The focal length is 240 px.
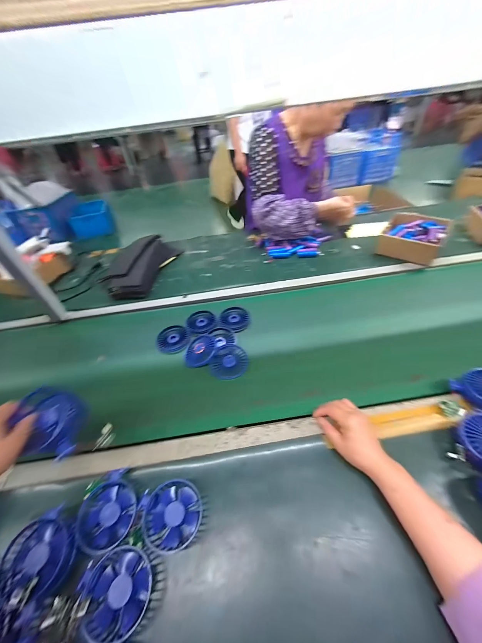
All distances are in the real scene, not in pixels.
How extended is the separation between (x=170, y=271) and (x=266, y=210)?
39.8 cm

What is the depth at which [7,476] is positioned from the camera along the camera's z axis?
0.48 meters

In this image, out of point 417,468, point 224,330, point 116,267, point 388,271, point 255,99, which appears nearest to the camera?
point 255,99

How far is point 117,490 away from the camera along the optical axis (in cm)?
42.9

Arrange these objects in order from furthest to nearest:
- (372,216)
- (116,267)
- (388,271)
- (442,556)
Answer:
(372,216) → (116,267) → (388,271) → (442,556)

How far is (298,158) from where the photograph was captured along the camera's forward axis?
919 millimetres

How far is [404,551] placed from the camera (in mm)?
341

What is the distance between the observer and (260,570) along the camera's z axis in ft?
1.20

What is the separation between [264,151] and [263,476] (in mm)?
951

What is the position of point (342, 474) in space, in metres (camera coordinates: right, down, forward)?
(0.173, 0.261, 0.414)

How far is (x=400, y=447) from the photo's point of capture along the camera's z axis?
17.75 inches

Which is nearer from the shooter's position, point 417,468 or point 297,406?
point 417,468

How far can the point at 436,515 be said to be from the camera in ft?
1.10

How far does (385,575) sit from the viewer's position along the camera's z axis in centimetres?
33.2

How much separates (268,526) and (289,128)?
1137mm

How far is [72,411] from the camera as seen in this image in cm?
39.4

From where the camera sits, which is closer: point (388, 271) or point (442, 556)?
point (442, 556)

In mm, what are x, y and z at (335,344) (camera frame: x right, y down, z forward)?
(278, 66, 716)

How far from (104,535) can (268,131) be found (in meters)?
1.11

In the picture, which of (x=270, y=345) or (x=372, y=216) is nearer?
(x=270, y=345)

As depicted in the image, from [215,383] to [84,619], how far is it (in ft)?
1.36

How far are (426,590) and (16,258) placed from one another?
1.02m

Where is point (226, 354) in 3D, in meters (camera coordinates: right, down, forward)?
(-0.036, 0.081, 0.596)
